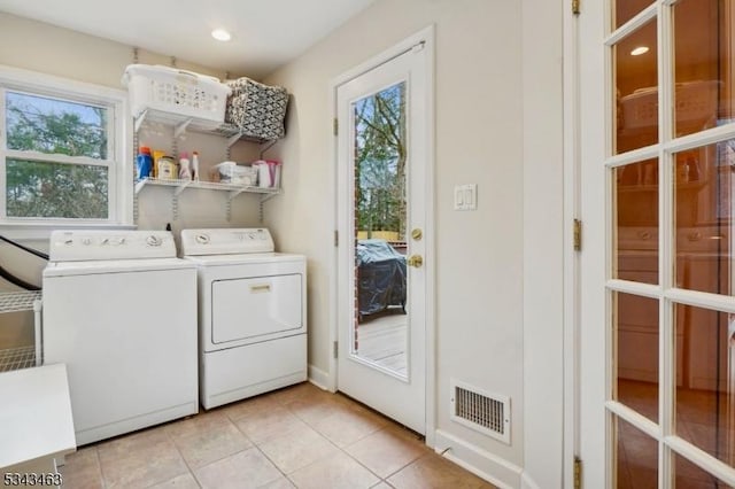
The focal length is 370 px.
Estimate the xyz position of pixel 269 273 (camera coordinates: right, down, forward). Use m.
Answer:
(-0.67, 0.20, 2.48)

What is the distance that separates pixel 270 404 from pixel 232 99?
2180 millimetres

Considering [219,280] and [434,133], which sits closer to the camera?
[434,133]

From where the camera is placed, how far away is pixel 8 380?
5.23ft

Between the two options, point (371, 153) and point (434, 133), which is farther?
point (371, 153)

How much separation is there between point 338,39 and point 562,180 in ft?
6.13

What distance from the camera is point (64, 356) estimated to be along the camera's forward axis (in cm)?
182

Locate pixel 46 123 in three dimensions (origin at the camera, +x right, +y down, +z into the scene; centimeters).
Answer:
(-218, -82, 248)

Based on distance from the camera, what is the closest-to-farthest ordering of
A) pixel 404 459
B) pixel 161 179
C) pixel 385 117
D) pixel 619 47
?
pixel 619 47
pixel 404 459
pixel 385 117
pixel 161 179

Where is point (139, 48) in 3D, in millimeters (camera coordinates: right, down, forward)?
(-1678, -1441, 2693)

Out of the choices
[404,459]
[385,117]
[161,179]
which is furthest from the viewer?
[161,179]

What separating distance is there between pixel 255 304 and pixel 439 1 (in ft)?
6.66

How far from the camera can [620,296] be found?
1.09 metres

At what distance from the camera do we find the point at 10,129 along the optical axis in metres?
2.37

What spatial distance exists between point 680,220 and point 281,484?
1.72m

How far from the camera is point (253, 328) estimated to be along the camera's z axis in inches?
94.9

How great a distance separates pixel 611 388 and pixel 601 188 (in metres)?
0.61

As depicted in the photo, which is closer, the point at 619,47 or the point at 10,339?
the point at 619,47

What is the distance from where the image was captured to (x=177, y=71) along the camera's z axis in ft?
7.98

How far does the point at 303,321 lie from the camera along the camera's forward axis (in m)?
2.65

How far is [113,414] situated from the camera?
1943 mm

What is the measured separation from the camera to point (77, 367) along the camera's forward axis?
185cm

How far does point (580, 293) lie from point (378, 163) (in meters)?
1.36
